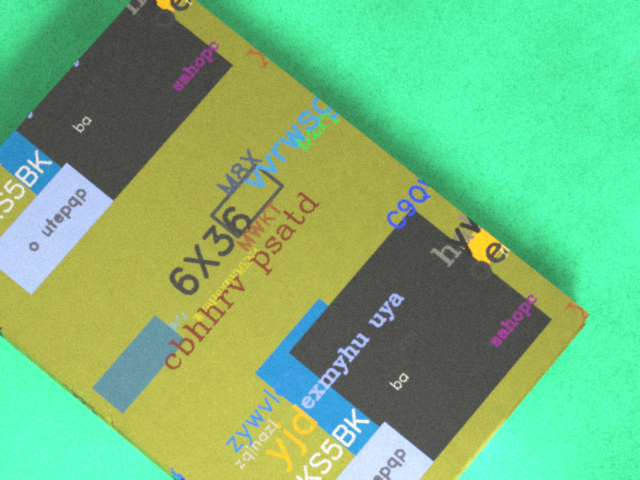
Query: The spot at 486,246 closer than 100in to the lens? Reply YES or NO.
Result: YES
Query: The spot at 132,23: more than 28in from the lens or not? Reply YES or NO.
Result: YES
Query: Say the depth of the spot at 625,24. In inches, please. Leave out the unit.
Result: 47.2
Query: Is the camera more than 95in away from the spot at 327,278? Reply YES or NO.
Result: NO
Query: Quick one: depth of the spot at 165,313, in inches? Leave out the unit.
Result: 45.3
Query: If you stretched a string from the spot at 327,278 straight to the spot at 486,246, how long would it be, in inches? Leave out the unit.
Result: 2.6
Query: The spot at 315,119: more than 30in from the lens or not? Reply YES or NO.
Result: YES
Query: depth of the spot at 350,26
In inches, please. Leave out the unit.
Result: 47.2
